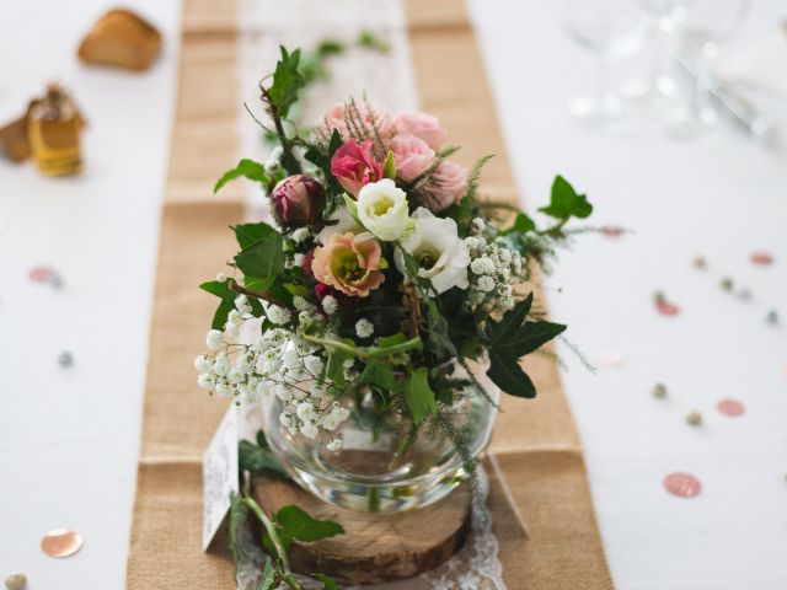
At what distance from the camera does the white lisianthus flower at column 435, row 251 appear?
Estimated at 0.918 metres.

what depth is the paper tag at column 219, row 476 at
It's about 1.062 metres away.

What is the distance between the camera and the surface at column 151, row 306?
Approximately 1.283 metres.

If I'm looking through this camera, how far away is the flower arrangement?
The flower arrangement sits about 0.922 metres away.

Need depth of the green foliage at column 515, row 347 from the camera.
The depth is 0.947 metres.

Estimate the distance from the camera to the wooden log slice.
About 1.018 metres from the camera.

What is the distance between the camera and the round glass bowl vase at column 386, row 450?
It's roughly 1.010 metres from the lens.

